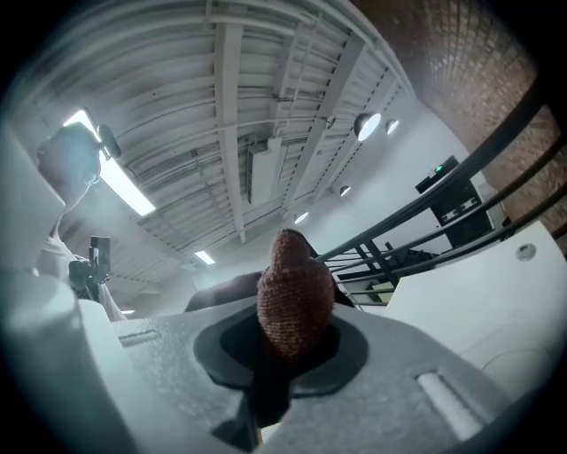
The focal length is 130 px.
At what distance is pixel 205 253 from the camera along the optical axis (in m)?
2.796

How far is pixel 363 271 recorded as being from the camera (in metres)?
4.126

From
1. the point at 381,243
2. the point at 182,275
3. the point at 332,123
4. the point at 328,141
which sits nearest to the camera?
the point at 332,123

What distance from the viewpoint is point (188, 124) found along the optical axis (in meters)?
1.132

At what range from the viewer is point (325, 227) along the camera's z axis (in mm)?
5964

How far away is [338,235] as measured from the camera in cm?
596.9

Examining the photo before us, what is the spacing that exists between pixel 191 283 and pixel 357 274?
5.591 meters

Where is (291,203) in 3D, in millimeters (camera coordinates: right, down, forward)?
(208, -870, 4553)

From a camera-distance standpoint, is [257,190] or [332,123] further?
[257,190]

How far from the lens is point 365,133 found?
1.617m

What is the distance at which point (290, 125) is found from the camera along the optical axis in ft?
6.871

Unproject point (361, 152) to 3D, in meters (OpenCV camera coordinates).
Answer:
(3.285, -3.243, 4.823)

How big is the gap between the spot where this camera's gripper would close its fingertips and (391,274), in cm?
118.9

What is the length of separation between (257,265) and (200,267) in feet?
6.568

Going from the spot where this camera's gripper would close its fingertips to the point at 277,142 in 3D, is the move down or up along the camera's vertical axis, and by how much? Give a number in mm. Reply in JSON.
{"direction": "up", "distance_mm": 1395}

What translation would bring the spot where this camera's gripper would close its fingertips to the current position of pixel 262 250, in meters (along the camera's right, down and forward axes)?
(-0.829, 0.762, 4.834)

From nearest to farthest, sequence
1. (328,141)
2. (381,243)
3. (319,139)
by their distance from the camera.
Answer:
(319,139) < (328,141) < (381,243)

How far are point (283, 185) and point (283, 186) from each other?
0.100m

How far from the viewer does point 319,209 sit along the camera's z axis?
247.44 inches

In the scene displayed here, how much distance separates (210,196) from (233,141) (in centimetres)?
132.8

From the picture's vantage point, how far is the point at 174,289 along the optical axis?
3.551 meters

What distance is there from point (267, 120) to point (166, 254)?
119.47 inches

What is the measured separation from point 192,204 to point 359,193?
21.533 ft

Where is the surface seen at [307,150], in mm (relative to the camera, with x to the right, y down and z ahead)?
(529, -1816, 2819)

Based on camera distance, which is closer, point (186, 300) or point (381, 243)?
point (186, 300)

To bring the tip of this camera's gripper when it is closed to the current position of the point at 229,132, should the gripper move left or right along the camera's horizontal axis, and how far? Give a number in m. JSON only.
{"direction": "left", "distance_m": 0.641}

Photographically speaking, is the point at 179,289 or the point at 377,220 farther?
the point at 377,220
